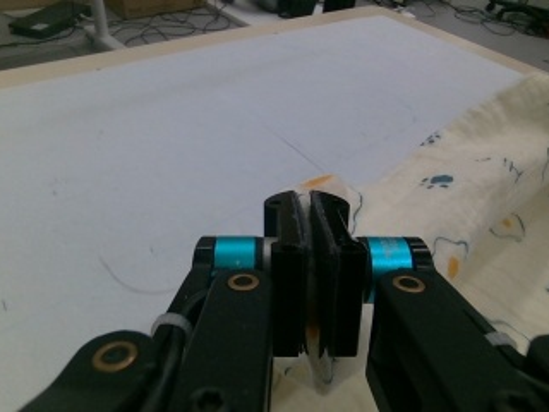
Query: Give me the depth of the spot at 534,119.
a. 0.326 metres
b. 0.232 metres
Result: b.
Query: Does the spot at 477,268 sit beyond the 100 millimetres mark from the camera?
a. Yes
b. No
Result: a.
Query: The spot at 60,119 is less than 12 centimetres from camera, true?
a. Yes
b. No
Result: b.
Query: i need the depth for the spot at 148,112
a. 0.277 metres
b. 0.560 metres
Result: a.
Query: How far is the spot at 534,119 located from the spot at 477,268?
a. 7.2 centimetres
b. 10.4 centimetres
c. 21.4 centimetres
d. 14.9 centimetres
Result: b.
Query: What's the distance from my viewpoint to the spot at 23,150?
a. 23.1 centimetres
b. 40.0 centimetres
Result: a.
